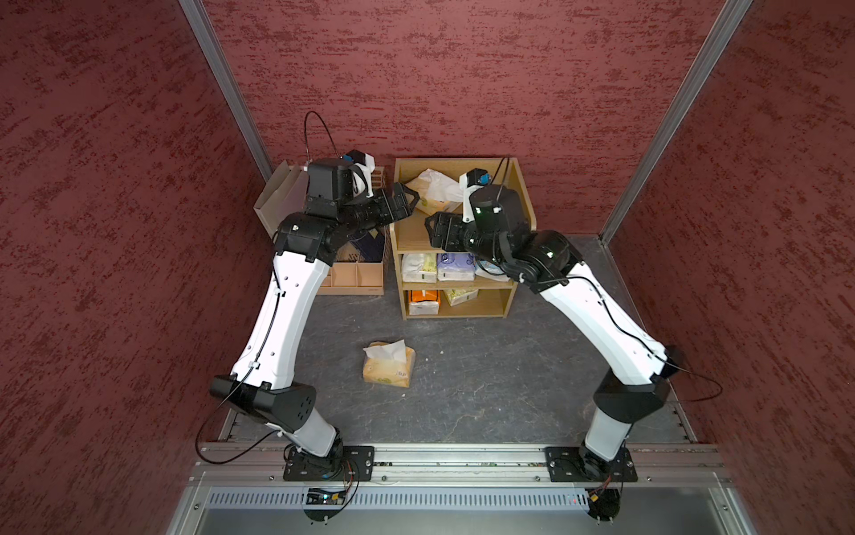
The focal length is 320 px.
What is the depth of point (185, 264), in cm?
71.5
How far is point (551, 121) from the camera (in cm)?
92.7
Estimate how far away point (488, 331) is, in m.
0.982
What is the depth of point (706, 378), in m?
0.810
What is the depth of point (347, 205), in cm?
54.6
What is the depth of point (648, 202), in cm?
103.7
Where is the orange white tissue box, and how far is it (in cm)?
(422, 302), 94.5 cm
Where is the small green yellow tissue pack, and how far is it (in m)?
(465, 295), 0.989 m
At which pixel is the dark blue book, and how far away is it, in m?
(369, 250), 1.064 m
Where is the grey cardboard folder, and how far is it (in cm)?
(263, 208), 86.9 cm
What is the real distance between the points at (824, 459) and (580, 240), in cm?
80.4
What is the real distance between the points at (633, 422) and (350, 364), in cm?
69.2
